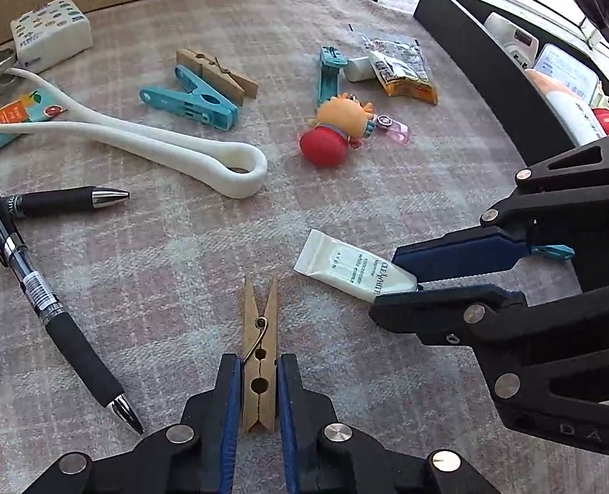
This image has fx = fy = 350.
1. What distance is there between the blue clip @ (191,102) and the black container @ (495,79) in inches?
As the crow flies, the blue clip @ (191,102) to the black container @ (495,79) is 9 in.
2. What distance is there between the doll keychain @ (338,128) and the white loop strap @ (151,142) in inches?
As the crow flies, the doll keychain @ (338,128) to the white loop strap @ (151,142) is 3 in.
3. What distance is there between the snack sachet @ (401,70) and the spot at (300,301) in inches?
As the crow flies, the snack sachet @ (401,70) to the spot at (300,301) is 6 in.
